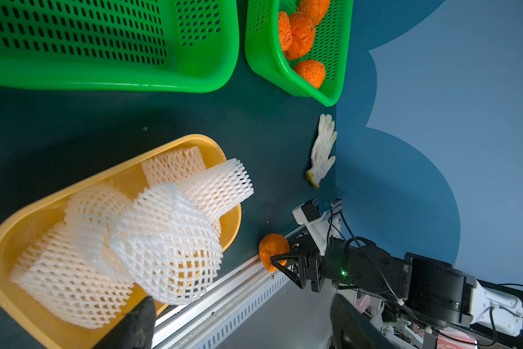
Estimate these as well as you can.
vertical gripper jog to the green perforated basket near <52, 38> in wrist frame = 11.6 cm up
the orange near <310, 68> vs the yellow tray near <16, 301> nearest fingers = the yellow tray
depth at the green perforated basket near <52, 38> = 19.6 cm
L/R of the green perforated basket near <52, 38> w.r.t. gripper = left
